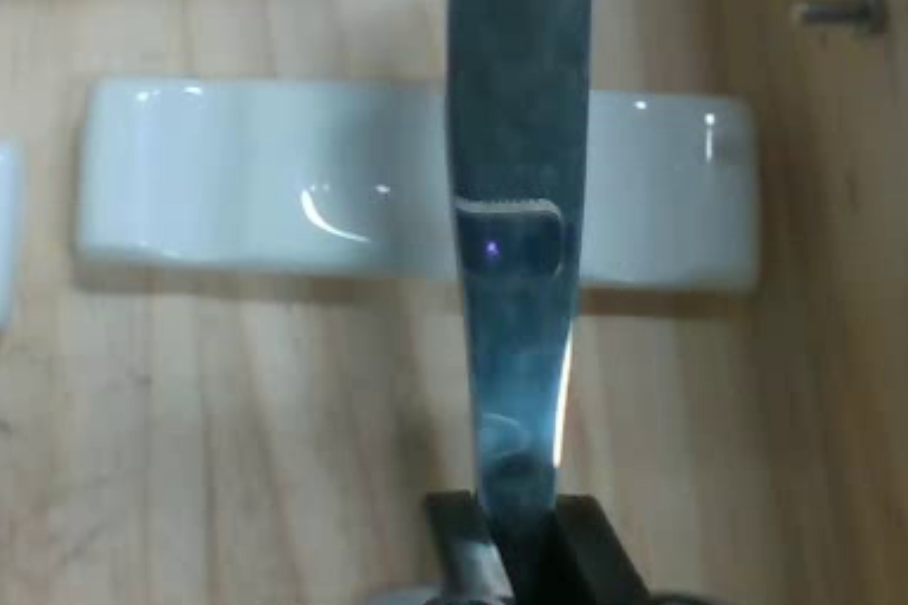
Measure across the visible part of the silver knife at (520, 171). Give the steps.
Actual size ≈ 1.6 cm
Edge pixels: (451, 169), (586, 173)
Apparent size = √((586 - 451)² + (173 - 169)²) = 135 px
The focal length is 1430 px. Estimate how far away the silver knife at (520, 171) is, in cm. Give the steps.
Distance = focal length · actual size / apparent size = 1430 · 1.6 / 135 = 16.9 cm
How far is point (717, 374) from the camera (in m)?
0.24
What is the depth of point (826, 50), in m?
0.23
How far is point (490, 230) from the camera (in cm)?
17.8
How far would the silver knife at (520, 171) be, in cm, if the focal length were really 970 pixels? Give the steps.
Distance = focal length · actual size / apparent size = 970 · 1.6 / 135 = 11.5 cm
